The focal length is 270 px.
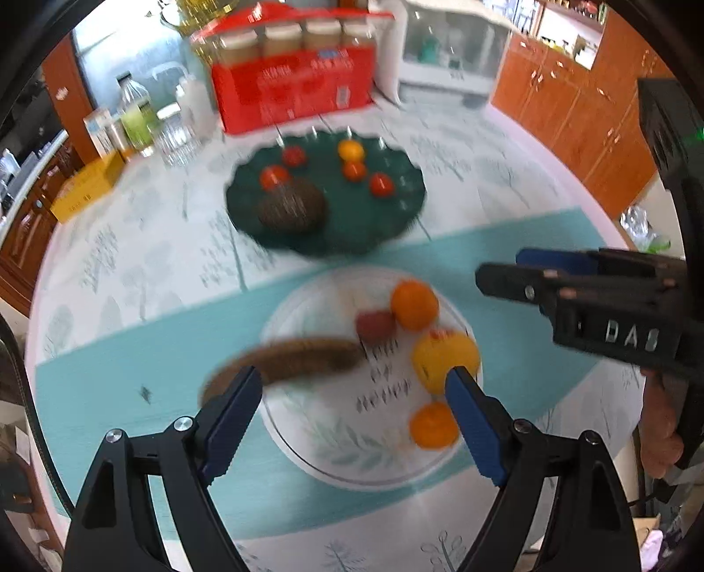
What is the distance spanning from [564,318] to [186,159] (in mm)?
518

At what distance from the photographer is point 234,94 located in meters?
0.305

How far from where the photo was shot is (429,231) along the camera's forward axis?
299 millimetres

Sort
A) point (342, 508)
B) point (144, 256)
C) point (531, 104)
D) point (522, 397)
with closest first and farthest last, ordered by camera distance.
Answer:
1. point (342, 508)
2. point (522, 397)
3. point (144, 256)
4. point (531, 104)

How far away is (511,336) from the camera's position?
0.800ft

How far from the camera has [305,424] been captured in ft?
0.664

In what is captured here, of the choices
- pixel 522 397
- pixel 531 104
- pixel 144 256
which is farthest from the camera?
pixel 531 104

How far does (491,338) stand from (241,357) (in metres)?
0.230

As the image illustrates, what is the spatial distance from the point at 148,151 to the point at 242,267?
0.425 m

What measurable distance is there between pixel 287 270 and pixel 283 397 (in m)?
0.124

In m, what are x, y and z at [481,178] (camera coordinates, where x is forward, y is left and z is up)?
(0.358, -0.204, 0.187)

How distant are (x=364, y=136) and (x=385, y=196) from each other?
0.416 feet

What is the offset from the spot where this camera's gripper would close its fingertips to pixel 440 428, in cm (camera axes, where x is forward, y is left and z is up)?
(4.3, -6.6, -6.0)

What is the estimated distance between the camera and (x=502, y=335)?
0.802 feet

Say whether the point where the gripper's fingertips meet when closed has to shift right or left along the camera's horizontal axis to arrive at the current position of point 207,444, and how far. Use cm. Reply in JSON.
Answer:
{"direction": "left", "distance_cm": 4.3}

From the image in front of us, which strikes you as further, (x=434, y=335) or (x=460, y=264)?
(x=460, y=264)

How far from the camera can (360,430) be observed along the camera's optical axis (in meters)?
0.202

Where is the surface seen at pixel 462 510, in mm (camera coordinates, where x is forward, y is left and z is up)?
(167, -98, -186)

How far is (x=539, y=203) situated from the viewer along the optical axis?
1.141 feet

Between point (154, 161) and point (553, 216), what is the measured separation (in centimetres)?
72.6

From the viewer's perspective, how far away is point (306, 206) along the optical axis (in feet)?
0.794

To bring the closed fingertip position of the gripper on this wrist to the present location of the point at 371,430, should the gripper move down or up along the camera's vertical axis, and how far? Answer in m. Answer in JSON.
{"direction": "down", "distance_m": 0.073}

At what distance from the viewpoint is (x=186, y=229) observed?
11.37 inches

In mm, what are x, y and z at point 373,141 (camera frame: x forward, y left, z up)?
(345, -33, 227)

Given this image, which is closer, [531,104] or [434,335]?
[434,335]

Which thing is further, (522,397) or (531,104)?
(531,104)

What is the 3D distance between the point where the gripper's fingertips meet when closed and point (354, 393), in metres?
0.096
